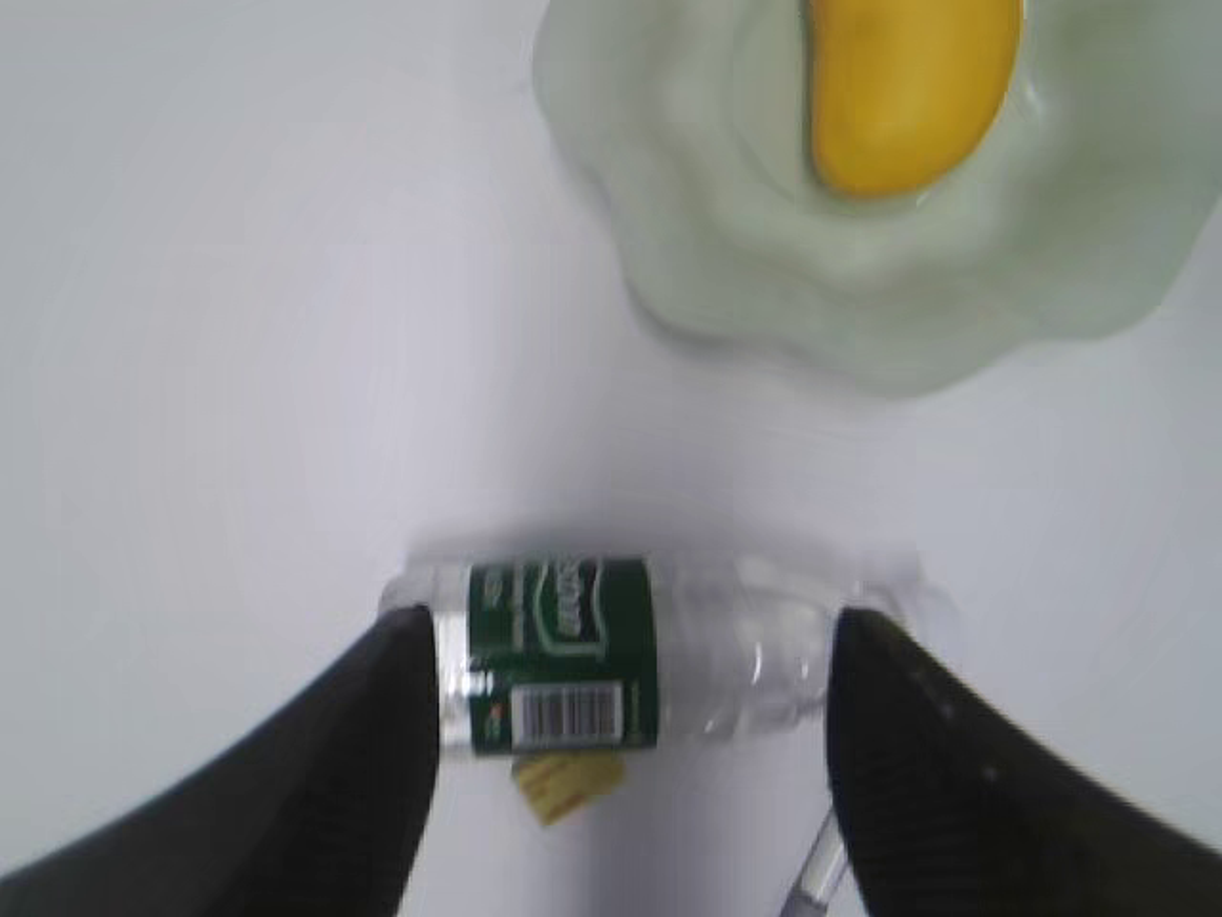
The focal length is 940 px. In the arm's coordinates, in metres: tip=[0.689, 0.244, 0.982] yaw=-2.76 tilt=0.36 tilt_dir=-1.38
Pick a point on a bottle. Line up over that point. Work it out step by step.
Bottle: pixel (659, 648)
Spot straight below the gripper: (580, 515)
Gap right in the picture ≈ 0.022 m
Gap up in the picture ≈ -0.033 m
Picture right, in the arm's axes = (cos(yaw), sin(yaw)) = (cos(-2.76), sin(-2.76)) = (-0.928, -0.372)
Picture up, in the arm's axes = (-sin(yaw), cos(yaw)) = (0.372, -0.928)
Move = gap right * picture right + gap up * picture up = 0.022 * (-0.928, -0.372) + (-0.033) * (0.372, -0.928) = (-0.033, 0.022) m
Target = tip + move = (0.689, 0.244) + (-0.033, 0.022) = (0.656, 0.266) m
Distance to move = sqrt((-0.033)^2 + 0.022^2) = 0.040 m
Lined up to begin with (within 0.02 m)? 0.040 >= 0.02, so no
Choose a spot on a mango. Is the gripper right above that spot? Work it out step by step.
Mango: pixel (909, 75)
Spot straight below the gripper: (580, 515)
Gap right in the picture ≈ 0.093 m
Gap up in the picture ≈ 0.134 m
Picture right, in the arm's axes = (cos(yaw), sin(yaw)) = (cos(-2.76), sin(-2.76)) = (-0.928, -0.372)
Picture up, in the arm's axes = (-sin(yaw), cos(yaw)) = (0.372, -0.928)
Move = gap right * picture right + gap up * picture up = 0.093 * (-0.928, -0.372) + 0.134 * (0.372, -0.928) = (-0.036, -0.159) m
Target = tip + move = (0.689, 0.244) + (-0.036, -0.159) = (0.653, 0.085) m
Distance to move = sqrt((-0.036)^2 + (-0.159)^2) = 0.163 m
Lined up (within 0.02 m)? 0.163 >= 0.02, so no
